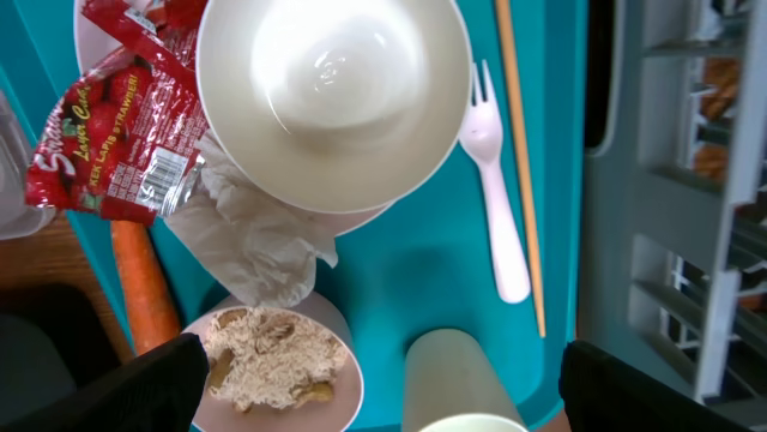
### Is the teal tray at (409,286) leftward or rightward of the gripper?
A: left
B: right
B

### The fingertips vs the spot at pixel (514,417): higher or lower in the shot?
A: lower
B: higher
B

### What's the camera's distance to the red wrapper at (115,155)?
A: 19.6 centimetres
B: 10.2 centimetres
A

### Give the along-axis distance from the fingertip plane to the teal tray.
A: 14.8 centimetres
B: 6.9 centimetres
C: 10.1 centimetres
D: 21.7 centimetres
A

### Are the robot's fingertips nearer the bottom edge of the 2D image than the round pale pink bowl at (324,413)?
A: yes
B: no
B

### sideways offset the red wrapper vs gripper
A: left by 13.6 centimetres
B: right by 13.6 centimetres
A

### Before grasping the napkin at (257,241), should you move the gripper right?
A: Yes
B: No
B

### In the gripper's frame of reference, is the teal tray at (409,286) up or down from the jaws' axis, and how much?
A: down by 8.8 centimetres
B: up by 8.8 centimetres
A

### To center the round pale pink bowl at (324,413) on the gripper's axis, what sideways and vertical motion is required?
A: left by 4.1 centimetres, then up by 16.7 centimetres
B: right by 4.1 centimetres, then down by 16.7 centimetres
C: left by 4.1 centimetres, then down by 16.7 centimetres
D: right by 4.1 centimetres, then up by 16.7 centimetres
C

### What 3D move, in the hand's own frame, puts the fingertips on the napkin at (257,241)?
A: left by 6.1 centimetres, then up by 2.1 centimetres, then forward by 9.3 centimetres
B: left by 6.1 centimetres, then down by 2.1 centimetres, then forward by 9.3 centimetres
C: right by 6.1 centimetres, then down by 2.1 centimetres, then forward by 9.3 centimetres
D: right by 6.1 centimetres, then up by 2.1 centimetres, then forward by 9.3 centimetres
B

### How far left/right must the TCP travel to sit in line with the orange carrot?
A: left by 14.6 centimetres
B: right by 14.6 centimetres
A

